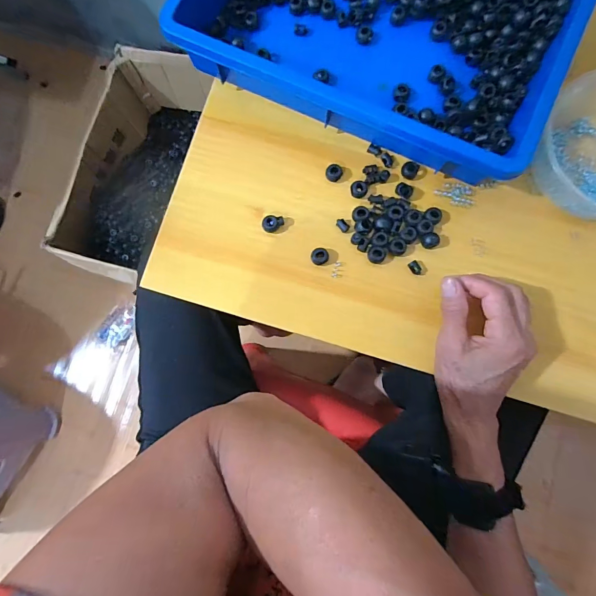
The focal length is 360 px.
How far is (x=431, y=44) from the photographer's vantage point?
375 mm

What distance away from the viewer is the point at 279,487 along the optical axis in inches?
6.03

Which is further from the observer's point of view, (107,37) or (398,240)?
(107,37)

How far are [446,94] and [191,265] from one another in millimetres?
310

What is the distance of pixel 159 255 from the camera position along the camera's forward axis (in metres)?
0.356

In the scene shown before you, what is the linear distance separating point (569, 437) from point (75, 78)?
4.675ft

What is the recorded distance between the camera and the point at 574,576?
759mm

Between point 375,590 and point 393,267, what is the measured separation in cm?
28.0

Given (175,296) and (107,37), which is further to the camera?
(107,37)

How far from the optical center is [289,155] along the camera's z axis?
37.7 cm

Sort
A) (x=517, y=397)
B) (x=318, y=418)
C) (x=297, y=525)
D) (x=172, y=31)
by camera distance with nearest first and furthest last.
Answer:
(x=297, y=525) → (x=172, y=31) → (x=517, y=397) → (x=318, y=418)

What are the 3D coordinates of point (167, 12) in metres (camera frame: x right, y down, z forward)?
(-0.119, -0.260, 0.319)

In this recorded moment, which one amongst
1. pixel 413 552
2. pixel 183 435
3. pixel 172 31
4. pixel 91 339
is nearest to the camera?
pixel 413 552

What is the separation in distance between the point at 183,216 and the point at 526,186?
0.341 metres

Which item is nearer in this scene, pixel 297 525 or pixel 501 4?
pixel 297 525

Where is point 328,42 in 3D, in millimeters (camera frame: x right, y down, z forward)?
(32, -272, 380)

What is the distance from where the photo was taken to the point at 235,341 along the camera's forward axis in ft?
1.465

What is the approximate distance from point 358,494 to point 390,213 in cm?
27.6

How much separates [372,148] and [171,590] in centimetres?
37.1

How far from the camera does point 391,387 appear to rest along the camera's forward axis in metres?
0.592

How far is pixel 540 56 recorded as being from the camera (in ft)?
1.120

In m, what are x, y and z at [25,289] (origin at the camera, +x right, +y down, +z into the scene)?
(-0.648, -0.021, 0.839)

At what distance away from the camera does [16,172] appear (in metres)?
0.857
